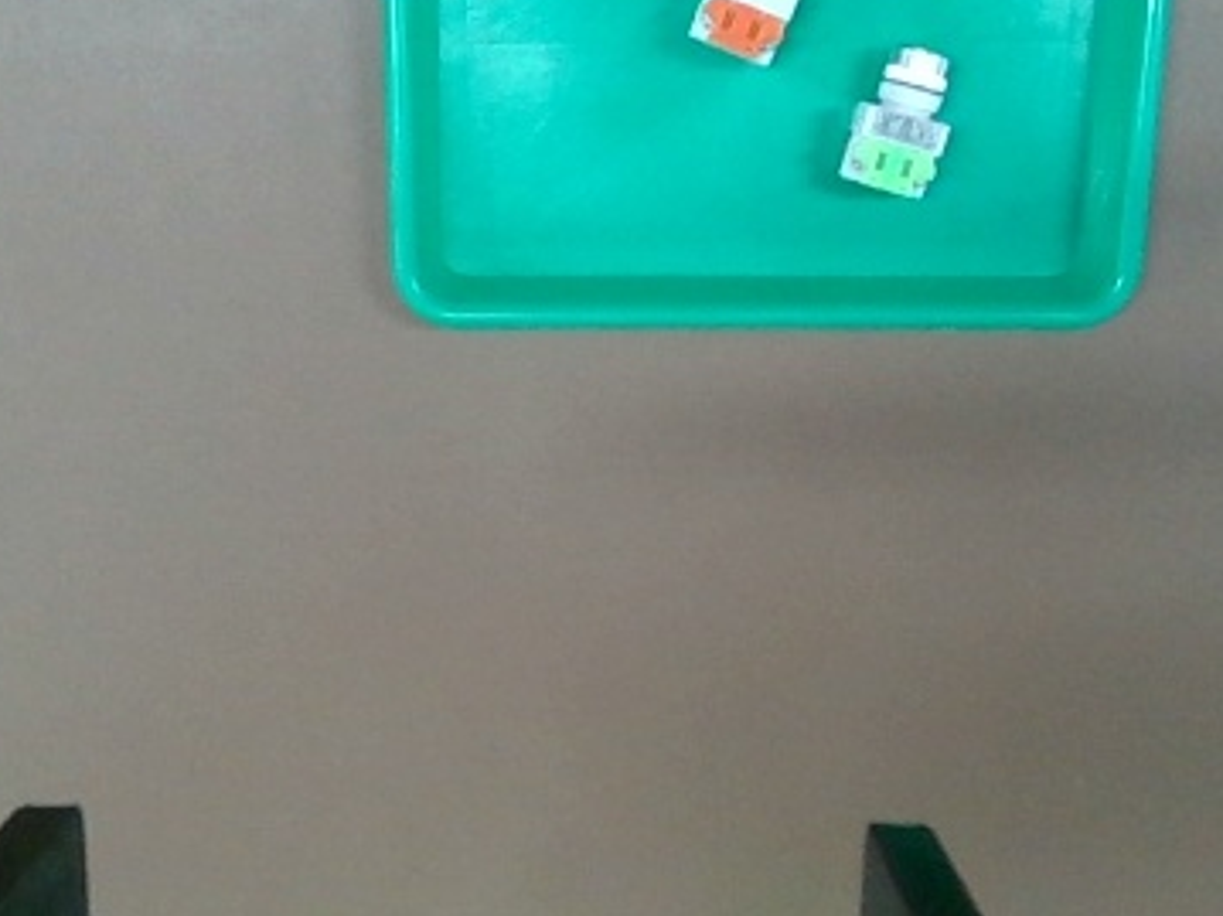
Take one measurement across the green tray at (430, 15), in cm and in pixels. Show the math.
Actual size ≈ 33.6 cm
Opposite edges: (386, 25), (1166, 25)
Size in pixels = 1166 - 386 = 780 px
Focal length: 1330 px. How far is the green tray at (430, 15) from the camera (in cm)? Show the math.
Depth = focal length · actual size / size in pixels = 1330 · 33.6 / 780 = 57.3 cm
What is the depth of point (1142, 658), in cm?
66.7
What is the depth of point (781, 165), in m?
0.607
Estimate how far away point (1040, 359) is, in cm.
62.8
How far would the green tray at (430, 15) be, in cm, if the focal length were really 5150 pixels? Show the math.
Depth = focal length · actual size / size in pixels = 5150 · 33.6 / 780 = 221.8 cm
